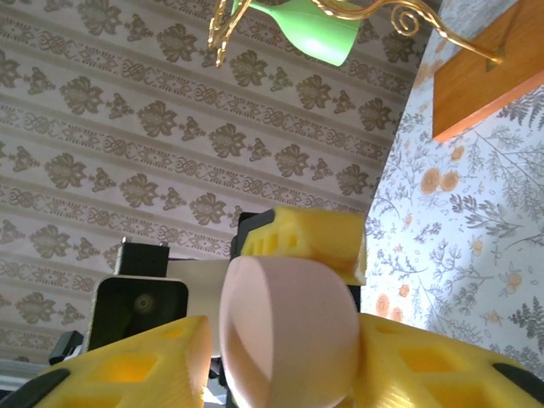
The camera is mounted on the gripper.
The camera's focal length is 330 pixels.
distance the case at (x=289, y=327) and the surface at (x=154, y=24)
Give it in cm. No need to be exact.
66
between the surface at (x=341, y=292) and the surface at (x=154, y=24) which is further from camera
surface at (x=154, y=24)
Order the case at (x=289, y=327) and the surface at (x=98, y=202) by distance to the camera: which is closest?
case at (x=289, y=327)
